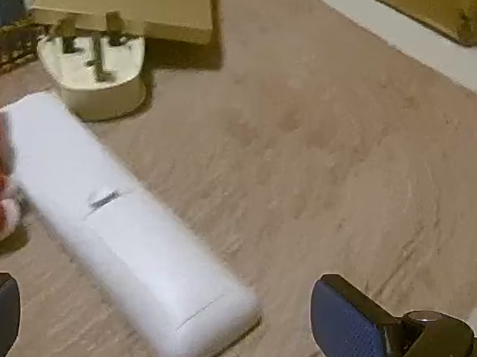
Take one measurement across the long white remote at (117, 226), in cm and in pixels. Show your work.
Real span ≈ 3.5 cm
Opposite edges: (81, 263), (150, 194)
Span in pixels = √((150 − 81)² + (263 − 194)²) = 98 px
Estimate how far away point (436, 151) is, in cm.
26.4
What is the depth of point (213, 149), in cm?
26.8
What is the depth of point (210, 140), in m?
0.273
